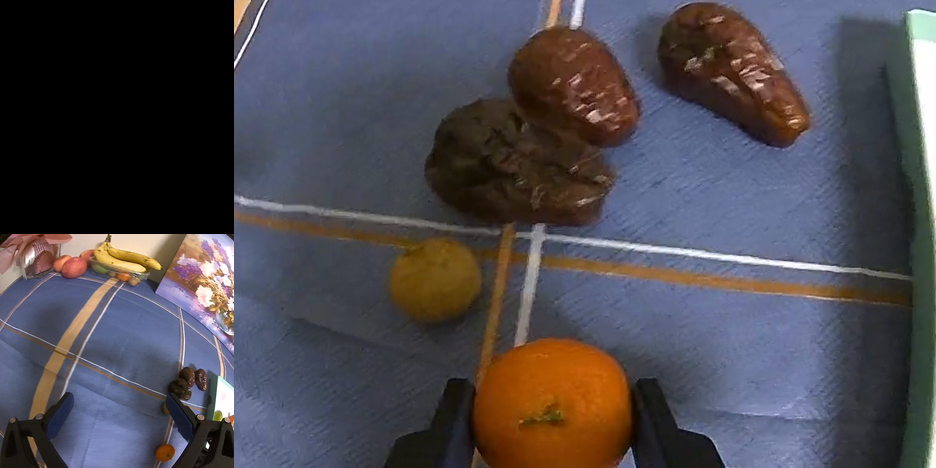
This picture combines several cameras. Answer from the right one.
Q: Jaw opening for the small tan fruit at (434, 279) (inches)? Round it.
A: 1 inch.
